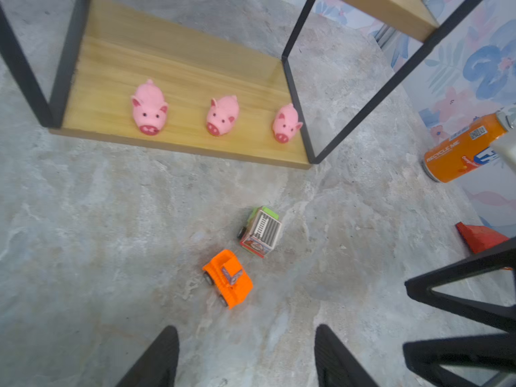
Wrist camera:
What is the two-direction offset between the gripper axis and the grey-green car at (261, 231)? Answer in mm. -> 15 millimetres to the right, then 24 millimetres down
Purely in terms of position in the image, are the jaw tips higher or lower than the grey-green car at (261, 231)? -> lower
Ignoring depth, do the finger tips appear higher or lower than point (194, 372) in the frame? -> higher
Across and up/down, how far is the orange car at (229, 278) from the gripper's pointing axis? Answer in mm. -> 14 millimetres to the left, then 47 millimetres down
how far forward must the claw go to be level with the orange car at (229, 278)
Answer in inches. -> approximately 3 inches
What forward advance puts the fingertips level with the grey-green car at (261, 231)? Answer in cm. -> approximately 11 centimetres
